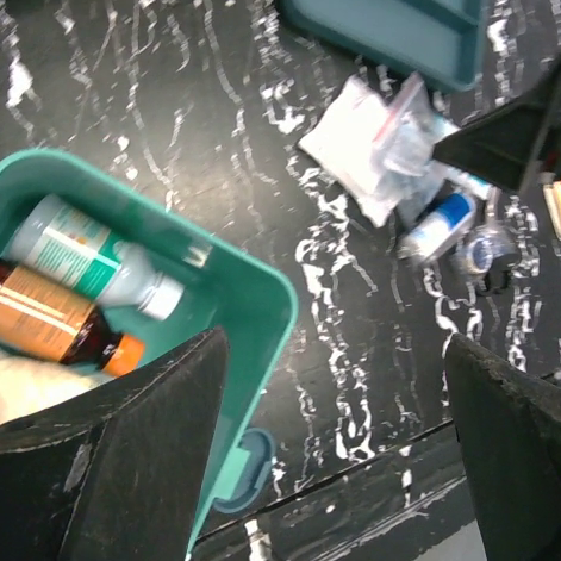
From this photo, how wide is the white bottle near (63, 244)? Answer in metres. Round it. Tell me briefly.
I'd say 0.04 m.
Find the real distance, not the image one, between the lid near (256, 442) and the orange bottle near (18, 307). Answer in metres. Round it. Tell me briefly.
It comes to 0.20 m.
